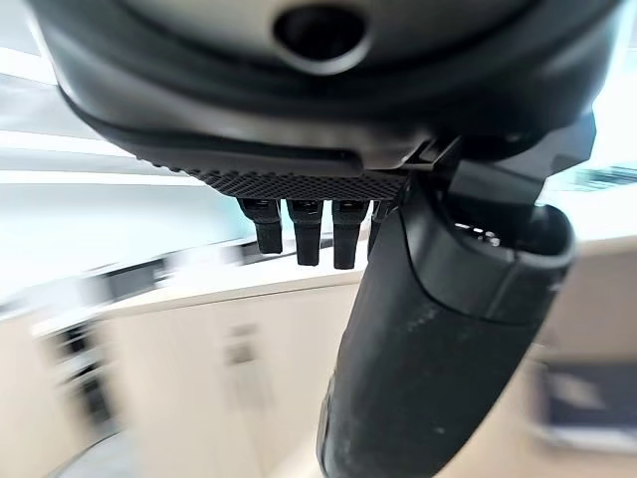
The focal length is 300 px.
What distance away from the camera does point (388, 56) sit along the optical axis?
0.042 meters

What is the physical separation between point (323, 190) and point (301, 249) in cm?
8.8

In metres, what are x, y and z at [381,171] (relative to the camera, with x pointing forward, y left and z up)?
(0.070, -0.011, 0.018)

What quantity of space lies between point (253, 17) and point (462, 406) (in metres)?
0.085

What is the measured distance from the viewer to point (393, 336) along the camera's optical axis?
66 millimetres

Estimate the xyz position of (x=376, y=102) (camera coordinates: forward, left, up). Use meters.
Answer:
(0.047, -0.007, 0.023)

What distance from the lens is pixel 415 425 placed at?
8.0 cm

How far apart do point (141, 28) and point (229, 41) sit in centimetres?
1.2

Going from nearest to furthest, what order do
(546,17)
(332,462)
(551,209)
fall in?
(546,17), (551,209), (332,462)

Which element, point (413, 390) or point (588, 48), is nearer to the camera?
point (588, 48)

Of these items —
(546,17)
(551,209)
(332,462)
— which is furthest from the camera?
(332,462)

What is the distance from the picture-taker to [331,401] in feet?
0.326

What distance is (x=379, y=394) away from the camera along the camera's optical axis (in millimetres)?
79

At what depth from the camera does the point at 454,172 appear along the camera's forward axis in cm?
5.4

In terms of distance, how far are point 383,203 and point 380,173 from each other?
0.028 metres

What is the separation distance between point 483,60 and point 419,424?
3.20 inches

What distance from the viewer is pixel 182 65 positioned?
4.5cm

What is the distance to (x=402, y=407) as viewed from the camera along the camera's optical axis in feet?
0.256

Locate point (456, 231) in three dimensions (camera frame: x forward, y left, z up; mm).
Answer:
(52, -21, 3)

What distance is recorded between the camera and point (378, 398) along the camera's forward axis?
8.0 centimetres

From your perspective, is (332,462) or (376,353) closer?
(376,353)
